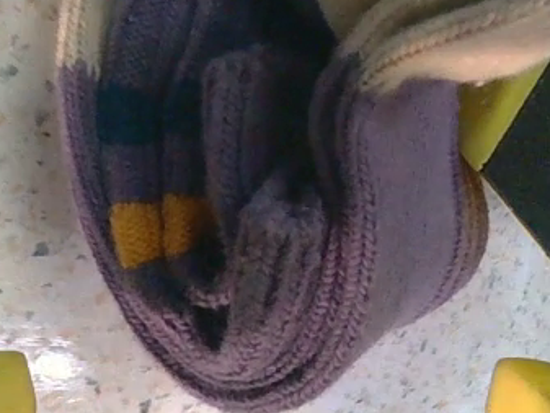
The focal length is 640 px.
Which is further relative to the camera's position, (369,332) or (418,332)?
(418,332)

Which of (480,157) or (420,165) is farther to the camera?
(480,157)

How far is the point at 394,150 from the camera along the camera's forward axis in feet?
0.291

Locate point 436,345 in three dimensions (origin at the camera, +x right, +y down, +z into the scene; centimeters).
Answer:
(5.3, 4.5, 21.6)

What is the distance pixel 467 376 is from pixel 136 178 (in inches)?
6.90

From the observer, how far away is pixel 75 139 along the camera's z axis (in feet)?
0.336

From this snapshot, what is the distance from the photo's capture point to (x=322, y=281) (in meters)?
0.085

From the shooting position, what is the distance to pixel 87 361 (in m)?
0.128

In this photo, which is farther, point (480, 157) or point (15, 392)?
point (480, 157)

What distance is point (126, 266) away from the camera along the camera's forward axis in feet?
0.329

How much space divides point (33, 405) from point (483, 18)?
0.083 m

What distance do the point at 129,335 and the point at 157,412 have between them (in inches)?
0.83

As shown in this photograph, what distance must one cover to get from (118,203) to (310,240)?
0.035m

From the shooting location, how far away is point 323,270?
8.4cm

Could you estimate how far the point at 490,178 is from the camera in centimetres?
11.8

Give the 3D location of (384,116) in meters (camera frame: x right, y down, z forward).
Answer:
(0.014, -0.012, 0.083)

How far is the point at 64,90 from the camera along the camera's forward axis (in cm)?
10.3

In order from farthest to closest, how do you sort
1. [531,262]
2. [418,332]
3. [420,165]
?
1. [531,262]
2. [418,332]
3. [420,165]

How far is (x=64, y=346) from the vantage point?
4.88 inches

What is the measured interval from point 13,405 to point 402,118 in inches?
2.65

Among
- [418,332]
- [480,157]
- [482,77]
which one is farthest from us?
[418,332]

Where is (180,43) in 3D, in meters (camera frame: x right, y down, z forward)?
(-0.015, -0.026, 0.100)
